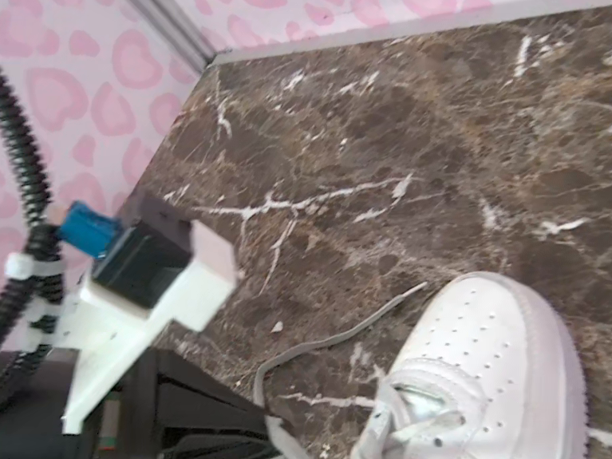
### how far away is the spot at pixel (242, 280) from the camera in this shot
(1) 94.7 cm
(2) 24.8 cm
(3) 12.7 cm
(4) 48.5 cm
(4) 48.5 cm

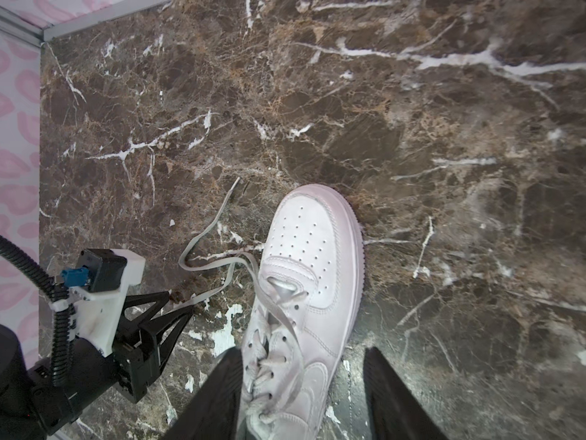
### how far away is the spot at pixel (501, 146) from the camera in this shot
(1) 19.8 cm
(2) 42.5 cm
(1) 19.8 cm

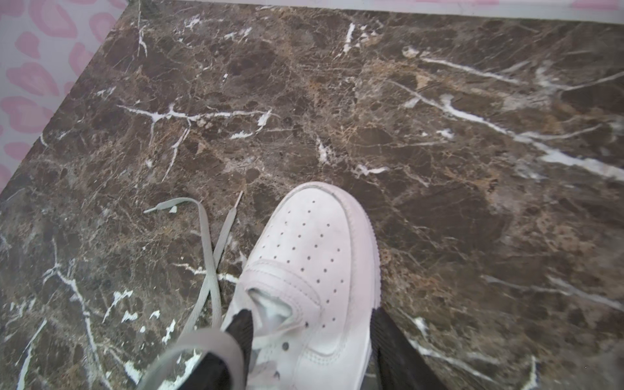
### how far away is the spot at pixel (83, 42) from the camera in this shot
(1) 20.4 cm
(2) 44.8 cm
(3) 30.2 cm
(2) 44.8 cm

